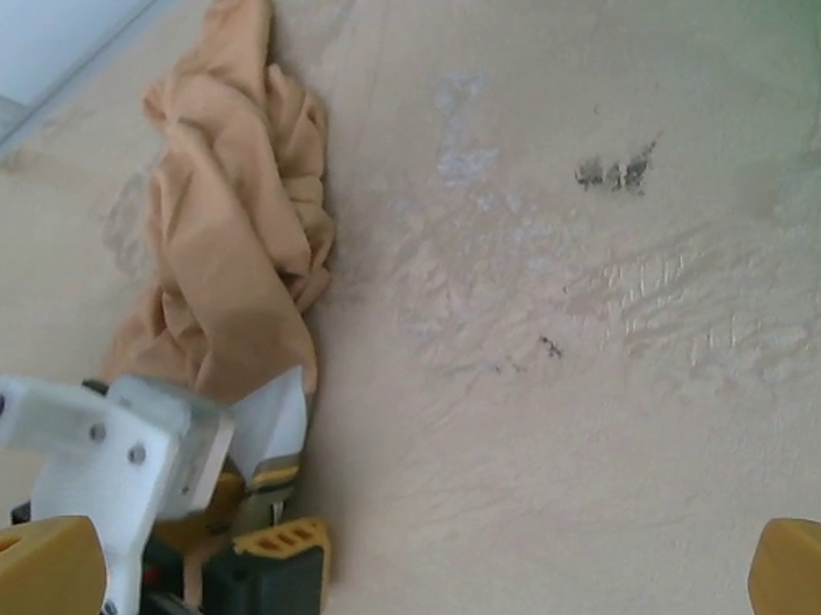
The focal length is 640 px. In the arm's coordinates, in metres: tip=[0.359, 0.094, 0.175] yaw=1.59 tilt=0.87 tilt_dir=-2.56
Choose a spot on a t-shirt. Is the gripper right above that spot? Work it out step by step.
T-shirt: pixel (237, 238)
Where the gripper would land: (672, 503)
Offset right in the image ~ -0.187 m
Offset up in the image ~ 0.123 m
Image right, in the arm's axes = (cos(yaw), sin(yaw)) = (cos(1.59), sin(1.59)) = (-0.019, 1.000)
Image up, in the arm's axes = (-sin(yaw), cos(yaw)) = (-1.000, -0.019)
Move = offset right * image right + offset up * image up = -0.187 * (-0.019, 1.000) + 0.123 * (-1.000, -0.019) = (-0.119, -0.189) m
Target = tip + move = (0.359, 0.094) + (-0.119, -0.189) = (0.240, -0.095) m
Distance to move = sqrt((-0.119)**2 + (-0.189)**2) = 0.223 m
Lined up (within 0.02 m)? 0.223 >= 0.02, so no
